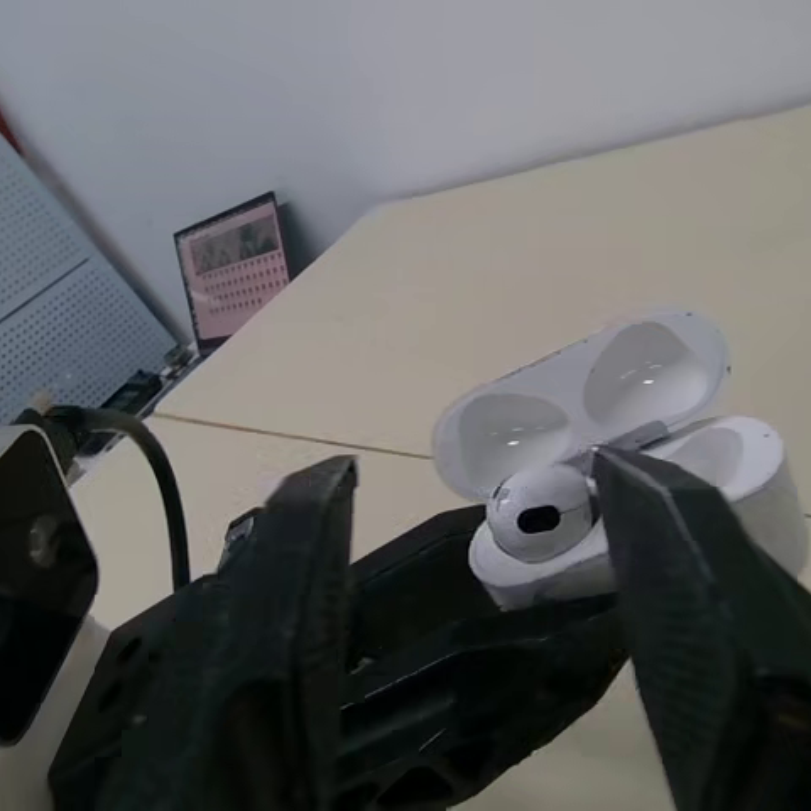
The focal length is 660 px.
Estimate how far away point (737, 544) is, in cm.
7.0
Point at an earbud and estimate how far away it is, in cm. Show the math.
Pixel: (541, 516)
Opposite edges: (527, 470), (555, 555)
Span in pixels = sqrt((555 - 527)^2 + (555 - 470)^2) = 89 px
Actual span: about 1.4 cm
Distance = focal length * actual span / span in pixels = 660 * 1.4 / 89 = 10.4 cm
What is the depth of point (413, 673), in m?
0.095
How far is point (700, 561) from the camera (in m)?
0.068
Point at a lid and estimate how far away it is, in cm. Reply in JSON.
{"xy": [658, 367], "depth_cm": 11.1}
